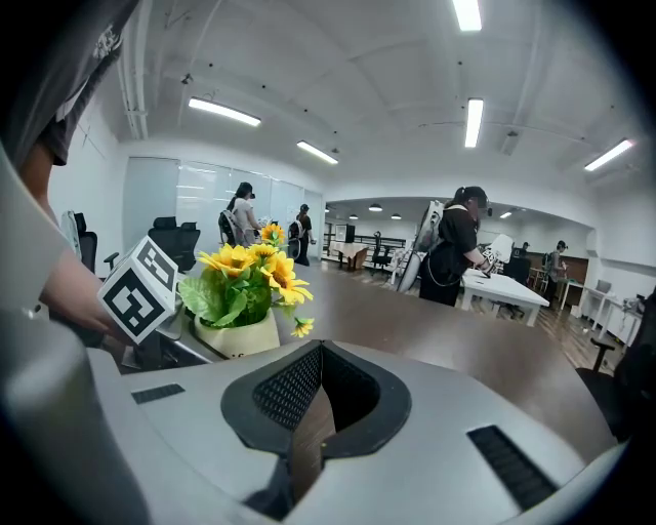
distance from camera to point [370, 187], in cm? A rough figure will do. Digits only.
451
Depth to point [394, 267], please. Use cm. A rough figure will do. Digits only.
323
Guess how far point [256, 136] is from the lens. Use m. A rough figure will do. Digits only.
3.09
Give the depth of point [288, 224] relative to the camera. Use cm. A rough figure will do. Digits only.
465
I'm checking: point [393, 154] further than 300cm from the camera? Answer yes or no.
yes
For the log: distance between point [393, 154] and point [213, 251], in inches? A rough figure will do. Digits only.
216
